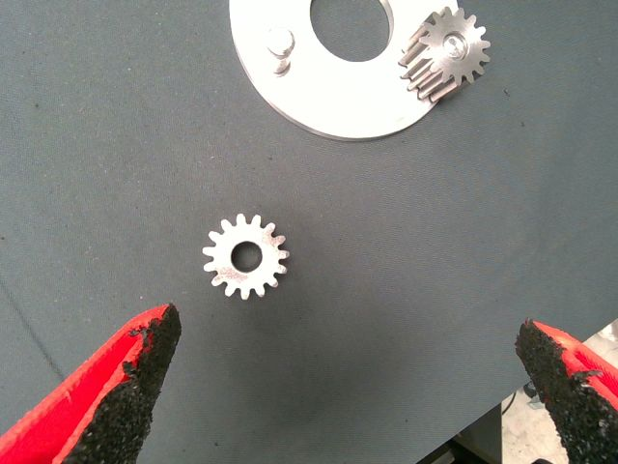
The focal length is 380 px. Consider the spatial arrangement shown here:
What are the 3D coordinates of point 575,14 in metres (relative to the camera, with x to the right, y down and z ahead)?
(0.177, -0.150, 0.253)

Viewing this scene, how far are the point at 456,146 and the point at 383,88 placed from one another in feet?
0.196

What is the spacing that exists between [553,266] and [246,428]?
0.723 ft

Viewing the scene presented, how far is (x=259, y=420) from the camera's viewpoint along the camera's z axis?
8.13 inches

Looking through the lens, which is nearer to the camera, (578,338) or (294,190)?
(294,190)

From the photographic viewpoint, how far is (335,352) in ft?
0.709

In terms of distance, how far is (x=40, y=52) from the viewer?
0.183 metres

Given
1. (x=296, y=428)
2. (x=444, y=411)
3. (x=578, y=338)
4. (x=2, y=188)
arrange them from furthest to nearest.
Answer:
(x=578, y=338) > (x=444, y=411) > (x=296, y=428) > (x=2, y=188)

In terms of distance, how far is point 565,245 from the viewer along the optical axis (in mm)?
252

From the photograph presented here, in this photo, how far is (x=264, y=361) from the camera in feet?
0.679

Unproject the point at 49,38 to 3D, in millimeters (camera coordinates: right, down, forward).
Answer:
(-131, -98, 184)

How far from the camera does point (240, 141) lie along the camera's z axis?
0.670 feet

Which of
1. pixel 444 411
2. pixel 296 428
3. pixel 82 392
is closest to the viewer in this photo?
pixel 82 392

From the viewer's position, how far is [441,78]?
0.628 ft

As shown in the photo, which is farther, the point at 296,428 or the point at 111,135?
the point at 296,428

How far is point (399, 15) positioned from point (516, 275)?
0.177 m

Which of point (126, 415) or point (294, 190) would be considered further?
point (294, 190)

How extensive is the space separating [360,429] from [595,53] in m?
0.294

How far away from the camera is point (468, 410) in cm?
23.6

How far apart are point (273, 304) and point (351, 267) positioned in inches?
1.93

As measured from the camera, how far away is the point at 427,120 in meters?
0.229

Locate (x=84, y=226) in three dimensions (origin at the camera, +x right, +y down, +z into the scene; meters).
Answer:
(-0.116, -0.005, 0.187)

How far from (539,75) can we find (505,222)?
102 millimetres
